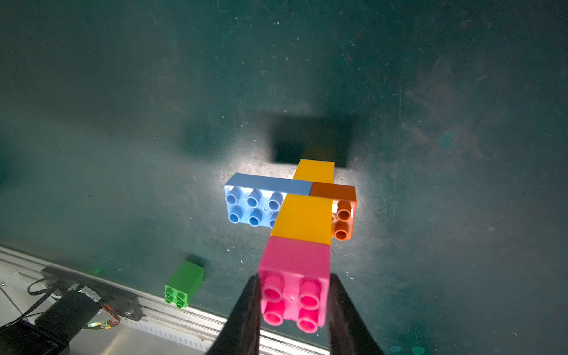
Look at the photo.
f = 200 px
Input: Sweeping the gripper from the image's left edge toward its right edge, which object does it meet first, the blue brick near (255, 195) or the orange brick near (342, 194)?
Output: The blue brick
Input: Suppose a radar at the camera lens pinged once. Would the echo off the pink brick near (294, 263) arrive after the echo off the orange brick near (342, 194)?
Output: No
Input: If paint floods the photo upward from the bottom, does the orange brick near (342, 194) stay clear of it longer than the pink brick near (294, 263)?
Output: Yes
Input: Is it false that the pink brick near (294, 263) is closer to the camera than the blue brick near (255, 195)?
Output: No
